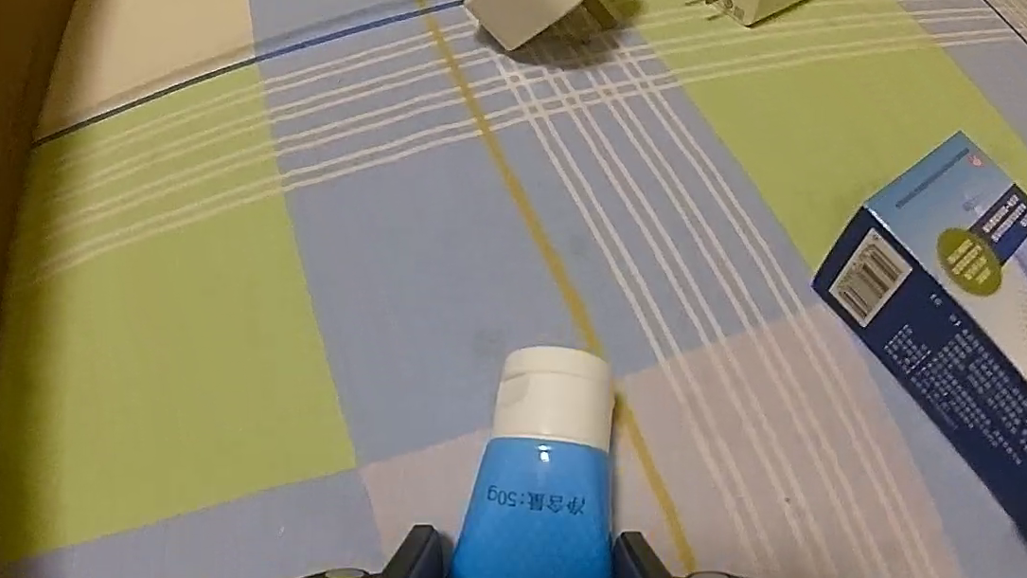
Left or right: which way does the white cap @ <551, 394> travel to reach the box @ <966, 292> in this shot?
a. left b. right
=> b
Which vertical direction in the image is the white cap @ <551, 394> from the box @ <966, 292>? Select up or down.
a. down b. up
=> a
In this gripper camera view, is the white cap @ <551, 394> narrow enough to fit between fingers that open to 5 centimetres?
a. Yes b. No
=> a
